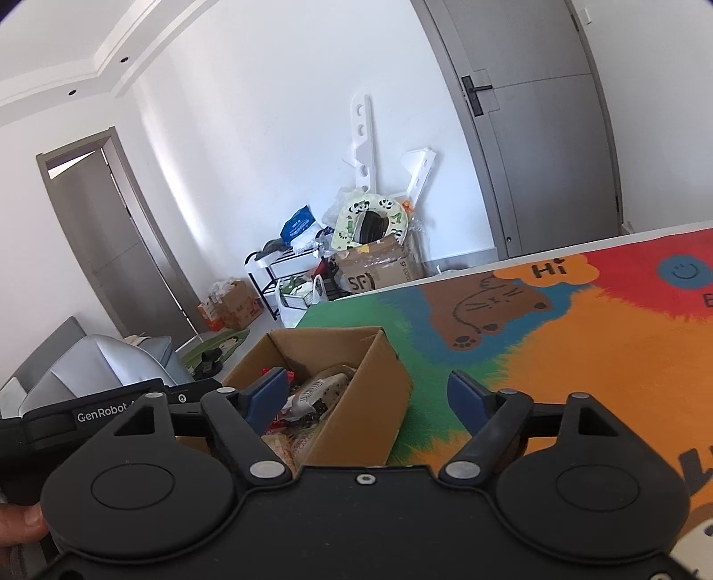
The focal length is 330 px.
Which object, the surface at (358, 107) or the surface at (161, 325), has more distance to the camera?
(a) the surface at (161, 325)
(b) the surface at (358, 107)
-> a
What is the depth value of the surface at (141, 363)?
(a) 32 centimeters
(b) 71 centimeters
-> b
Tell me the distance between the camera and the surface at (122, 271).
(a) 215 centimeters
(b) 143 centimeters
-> a
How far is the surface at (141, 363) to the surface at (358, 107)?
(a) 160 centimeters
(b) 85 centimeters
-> a
